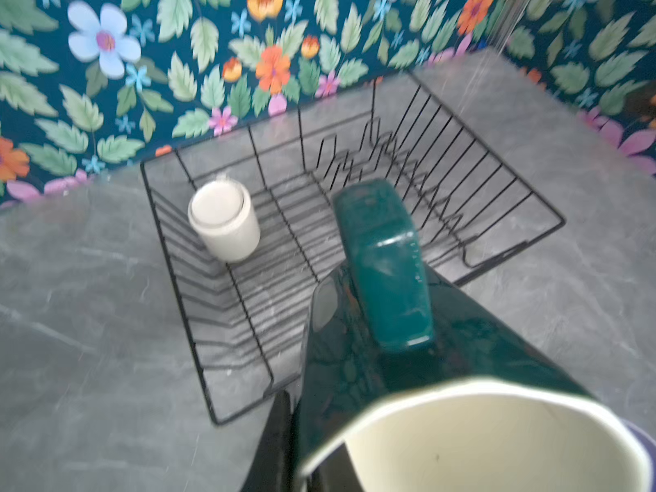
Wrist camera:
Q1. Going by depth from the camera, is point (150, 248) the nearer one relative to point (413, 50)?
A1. yes

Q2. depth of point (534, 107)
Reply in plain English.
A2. The camera is 0.661 meters from point (534, 107).

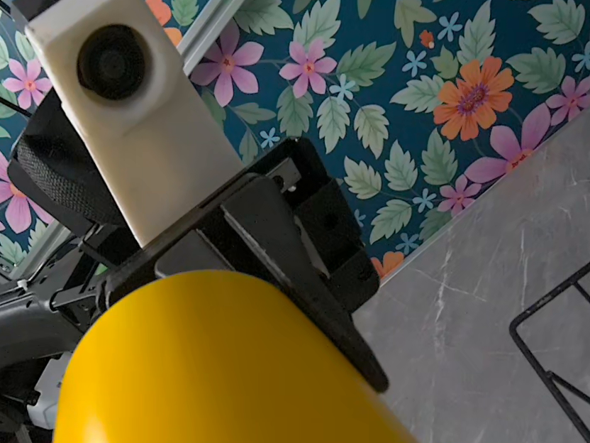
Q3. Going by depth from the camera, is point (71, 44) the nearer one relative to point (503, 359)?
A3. yes

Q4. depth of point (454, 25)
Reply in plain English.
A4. The camera is 0.622 meters from point (454, 25).

